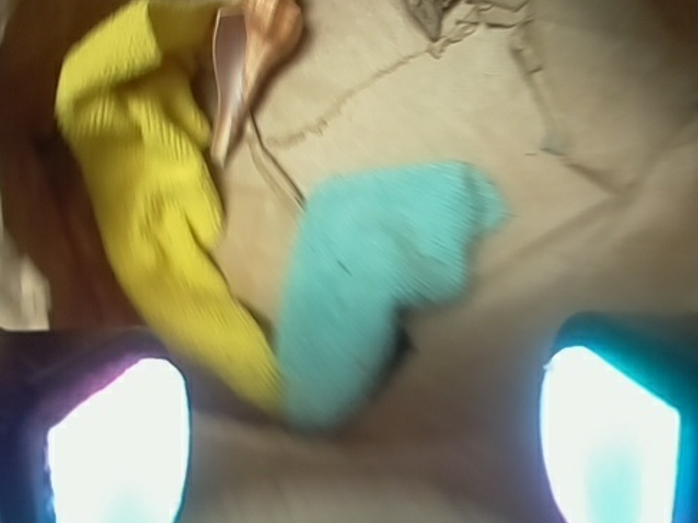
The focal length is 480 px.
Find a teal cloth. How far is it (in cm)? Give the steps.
Position in the image: (381, 265)
Endpoints: (277, 366), (456, 162)
Size in pixels = √((456 - 277)² + (366 - 162)²) = 271 px
Real size ≈ 10.8 cm
Distance = focal length × real size / size in pixels = 480 × 10.8 / 271 = 19.1 cm
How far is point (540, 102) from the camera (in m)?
0.183
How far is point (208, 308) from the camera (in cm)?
19.5
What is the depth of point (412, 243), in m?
0.177
